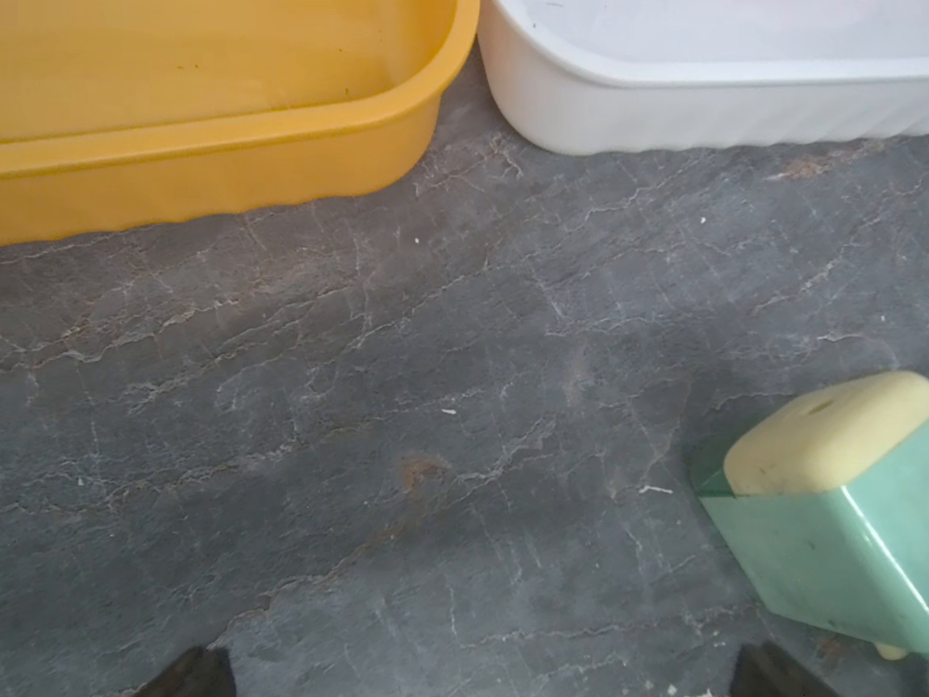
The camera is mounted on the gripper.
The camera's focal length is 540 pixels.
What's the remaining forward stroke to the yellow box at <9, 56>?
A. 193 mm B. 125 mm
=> A
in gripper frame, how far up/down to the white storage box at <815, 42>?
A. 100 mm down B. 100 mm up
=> B
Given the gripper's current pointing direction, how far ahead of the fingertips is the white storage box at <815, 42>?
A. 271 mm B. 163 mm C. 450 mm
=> A
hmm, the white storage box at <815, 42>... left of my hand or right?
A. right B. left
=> A
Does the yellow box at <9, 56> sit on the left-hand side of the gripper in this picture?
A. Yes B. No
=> A
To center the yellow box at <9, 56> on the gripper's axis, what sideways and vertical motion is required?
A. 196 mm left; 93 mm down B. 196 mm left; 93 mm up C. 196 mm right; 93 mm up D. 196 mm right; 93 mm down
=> B
